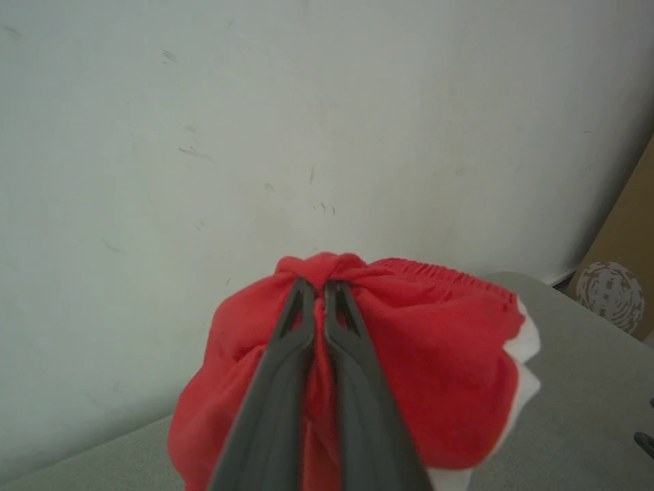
the depth at the tabletop at pixel (578, 410)? 43.3 centimeters.
the depth at the spot at pixel (453, 84)? 49.3 centimeters.
the depth at the spot at pixel (390, 50)? 42.0 centimeters.
